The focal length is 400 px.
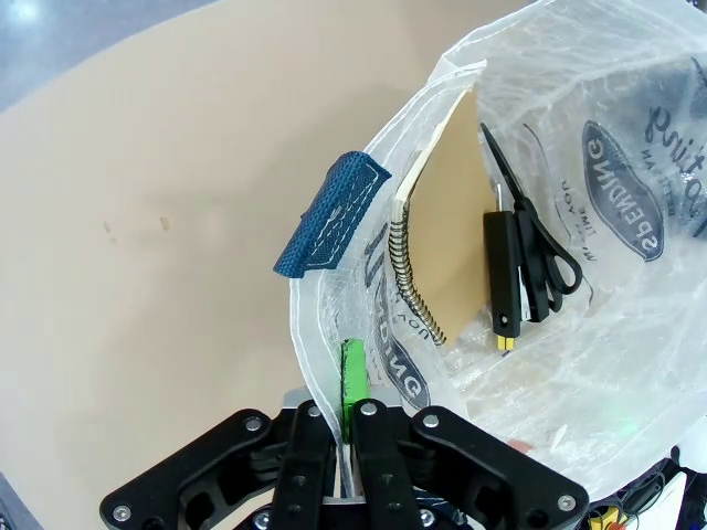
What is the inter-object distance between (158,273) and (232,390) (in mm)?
132

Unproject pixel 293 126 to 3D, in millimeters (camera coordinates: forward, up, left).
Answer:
(344, 131, 54)

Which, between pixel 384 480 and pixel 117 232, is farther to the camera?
pixel 117 232

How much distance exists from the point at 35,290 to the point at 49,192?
10.0cm

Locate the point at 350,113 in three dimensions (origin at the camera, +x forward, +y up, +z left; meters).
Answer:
(0.352, 0.146, 0.002)

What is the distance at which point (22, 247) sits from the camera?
0.305 m

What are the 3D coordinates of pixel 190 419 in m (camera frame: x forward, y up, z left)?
(0.359, -0.148, 0.163)

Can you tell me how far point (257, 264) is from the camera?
35.5 cm

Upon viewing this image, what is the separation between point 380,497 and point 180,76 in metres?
0.372

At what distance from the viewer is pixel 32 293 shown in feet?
1.026

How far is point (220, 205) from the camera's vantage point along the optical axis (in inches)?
13.46

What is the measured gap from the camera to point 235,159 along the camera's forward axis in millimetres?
339

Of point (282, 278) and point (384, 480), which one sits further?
point (282, 278)

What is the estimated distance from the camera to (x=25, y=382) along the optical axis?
31.8 centimetres

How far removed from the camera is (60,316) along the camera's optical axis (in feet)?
1.056

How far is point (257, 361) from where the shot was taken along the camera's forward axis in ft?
1.198

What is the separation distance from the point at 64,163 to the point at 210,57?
0.175m

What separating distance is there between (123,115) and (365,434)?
35.9cm

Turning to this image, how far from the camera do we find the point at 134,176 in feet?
1.058

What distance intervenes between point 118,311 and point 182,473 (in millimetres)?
311
